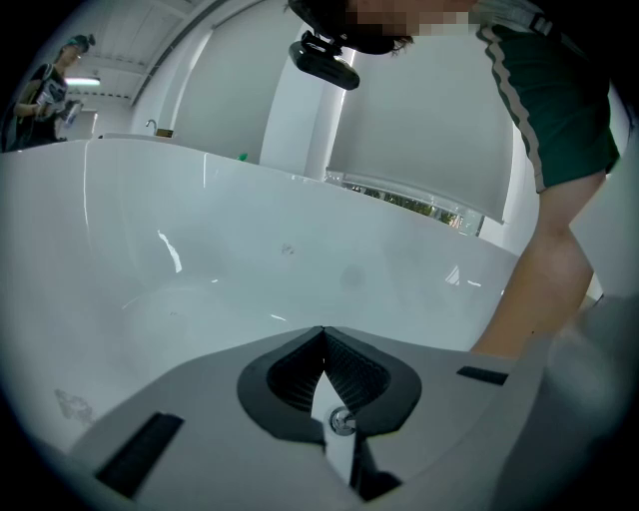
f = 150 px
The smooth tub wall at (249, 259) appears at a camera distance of 18.1 inches.
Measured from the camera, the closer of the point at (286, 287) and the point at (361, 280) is the point at (361, 280).
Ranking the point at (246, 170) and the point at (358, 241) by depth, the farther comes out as the point at (246, 170).
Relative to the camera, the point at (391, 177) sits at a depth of 18.8 inches.
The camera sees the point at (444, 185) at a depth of 16.6 inches.
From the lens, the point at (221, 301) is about 17.0 inches away.
